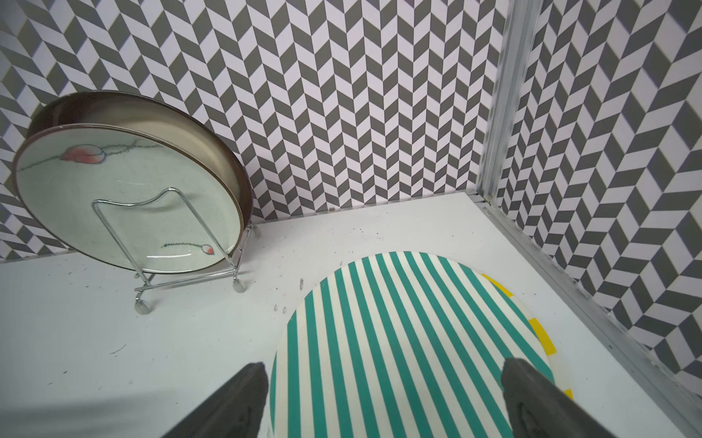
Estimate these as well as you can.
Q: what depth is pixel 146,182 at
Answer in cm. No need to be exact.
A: The camera is 24cm from pixel 146,182.
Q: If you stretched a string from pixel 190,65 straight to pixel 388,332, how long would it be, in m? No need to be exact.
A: Just about 0.42m.
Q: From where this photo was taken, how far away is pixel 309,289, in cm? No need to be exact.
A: 33cm, roughly.
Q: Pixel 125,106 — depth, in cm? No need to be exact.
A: Looks like 22cm.
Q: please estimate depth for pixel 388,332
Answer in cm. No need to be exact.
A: Approximately 27cm.
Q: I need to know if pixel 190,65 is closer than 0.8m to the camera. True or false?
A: true
